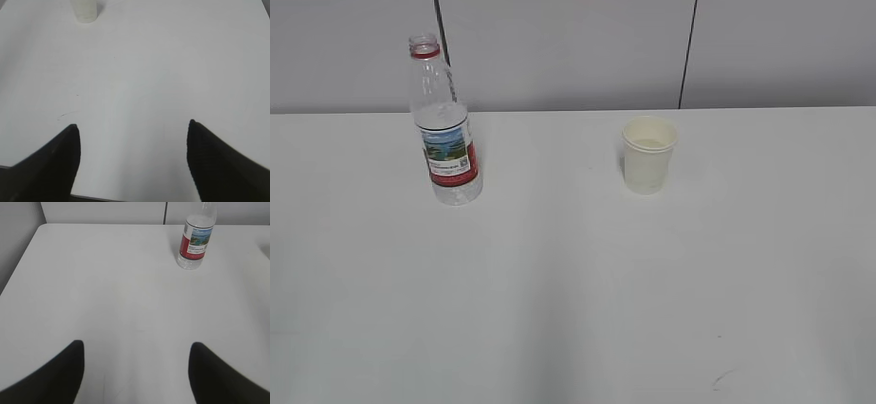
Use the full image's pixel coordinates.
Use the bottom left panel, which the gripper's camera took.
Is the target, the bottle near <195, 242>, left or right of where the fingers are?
right
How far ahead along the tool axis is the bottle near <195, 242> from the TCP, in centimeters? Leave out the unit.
41.9
